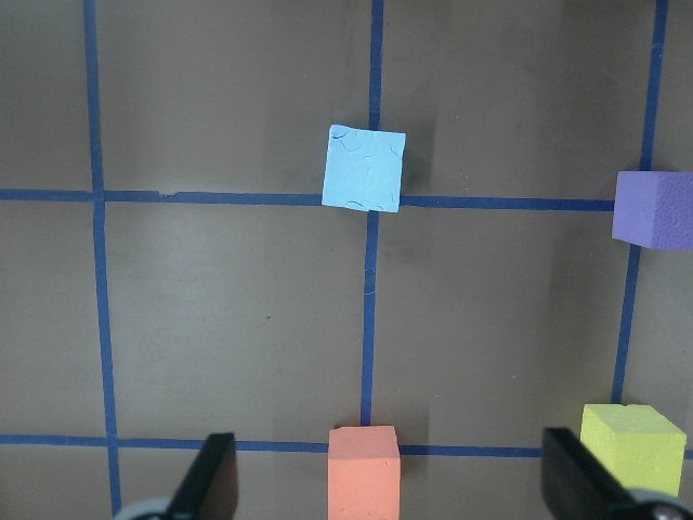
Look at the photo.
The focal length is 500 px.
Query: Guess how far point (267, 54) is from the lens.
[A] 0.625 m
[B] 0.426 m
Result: B
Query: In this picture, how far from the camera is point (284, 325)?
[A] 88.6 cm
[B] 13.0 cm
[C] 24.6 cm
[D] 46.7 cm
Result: D
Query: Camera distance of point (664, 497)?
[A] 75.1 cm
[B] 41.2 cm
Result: B
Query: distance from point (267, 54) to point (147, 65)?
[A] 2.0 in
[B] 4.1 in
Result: B
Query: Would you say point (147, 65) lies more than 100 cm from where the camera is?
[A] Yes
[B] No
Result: B
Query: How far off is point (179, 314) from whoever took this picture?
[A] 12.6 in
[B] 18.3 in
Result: B
